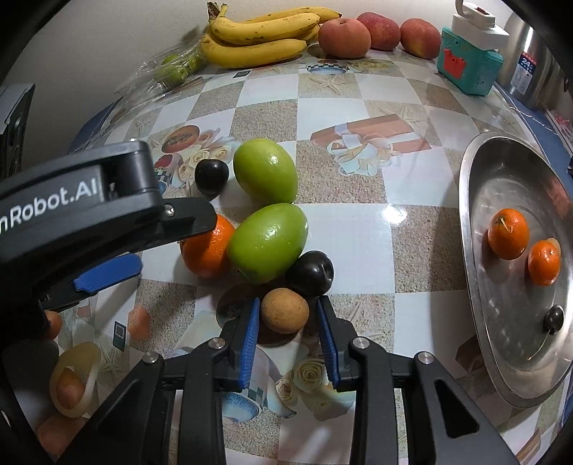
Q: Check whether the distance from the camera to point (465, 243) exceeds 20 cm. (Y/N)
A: N
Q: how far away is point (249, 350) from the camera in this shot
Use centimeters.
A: Looking through the camera, point (249, 350) is about 8 cm away.
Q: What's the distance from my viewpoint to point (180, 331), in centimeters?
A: Point (180, 331) appears at a camera distance of 14 cm.
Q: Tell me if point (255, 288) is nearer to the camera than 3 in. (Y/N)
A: N
